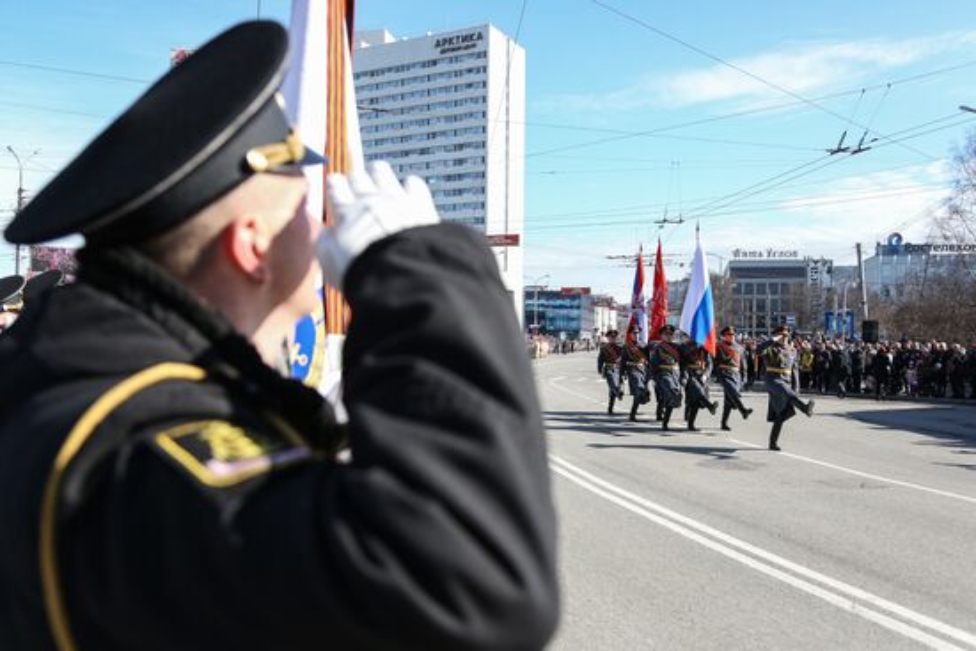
Next, the distance between the black peaked cap at pixel (176, 146) and the uniform sleeve patch at pixel (226, 451). roughly 0.257 meters
Please tell me the depth of the white glove at pixel (369, 215) as seen from the camera. roughly 1.146 meters
need distance point (226, 360) to the white glove at pixel (369, 215) roughly 0.171 meters
From where this photo was taken, how far away is the uniform sleeve patch? roughly 1.112 meters
Depth reading at the black peaked cap at pixel (176, 146)? roughly 1.133 meters
Checking: how far is point (123, 204) from my camera right now? roughly 1.129 meters
Kindly provide the distance between point (123, 204) and point (275, 300). roughly 0.149 meters
From this vantage point, how far off is point (226, 360)? roughly 1.140 meters
